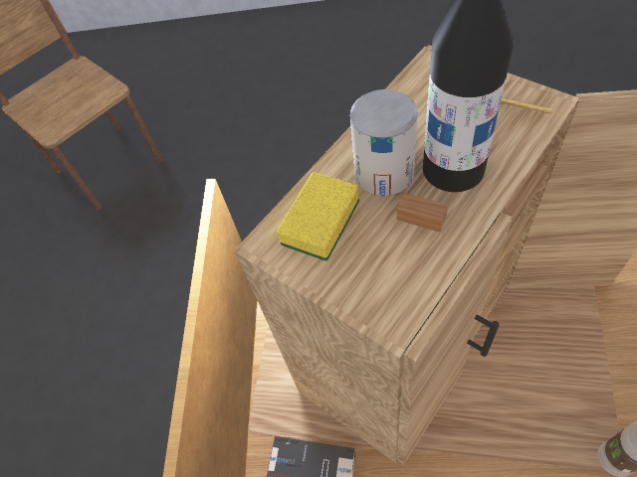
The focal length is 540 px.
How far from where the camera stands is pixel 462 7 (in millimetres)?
476

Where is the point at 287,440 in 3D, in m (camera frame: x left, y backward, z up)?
(0.058, -0.997, -0.377)

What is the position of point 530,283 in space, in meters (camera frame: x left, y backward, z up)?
(-0.446, -1.130, -0.095)

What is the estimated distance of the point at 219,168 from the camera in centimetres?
264.7

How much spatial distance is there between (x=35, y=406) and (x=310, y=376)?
5.408 feet

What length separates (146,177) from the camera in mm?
2668

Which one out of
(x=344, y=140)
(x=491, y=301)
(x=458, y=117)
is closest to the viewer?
(x=458, y=117)

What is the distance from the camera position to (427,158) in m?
0.637

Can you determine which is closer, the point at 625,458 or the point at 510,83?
the point at 510,83

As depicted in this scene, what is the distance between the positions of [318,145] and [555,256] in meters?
1.756

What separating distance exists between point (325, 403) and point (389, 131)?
23.54 inches

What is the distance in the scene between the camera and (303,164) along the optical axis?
2.601 metres

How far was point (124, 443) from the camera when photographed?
6.402 ft

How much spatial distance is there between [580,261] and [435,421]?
0.423m

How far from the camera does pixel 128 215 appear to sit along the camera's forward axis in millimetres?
2546

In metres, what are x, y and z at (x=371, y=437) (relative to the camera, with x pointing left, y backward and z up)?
(-0.094, -0.950, -0.354)

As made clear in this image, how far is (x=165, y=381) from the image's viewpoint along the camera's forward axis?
206.7cm

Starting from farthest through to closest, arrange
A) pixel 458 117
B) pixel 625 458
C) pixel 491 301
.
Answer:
pixel 491 301 > pixel 625 458 > pixel 458 117

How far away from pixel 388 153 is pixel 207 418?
0.708 meters

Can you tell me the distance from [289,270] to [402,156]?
0.183 m

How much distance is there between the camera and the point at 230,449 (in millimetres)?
1198
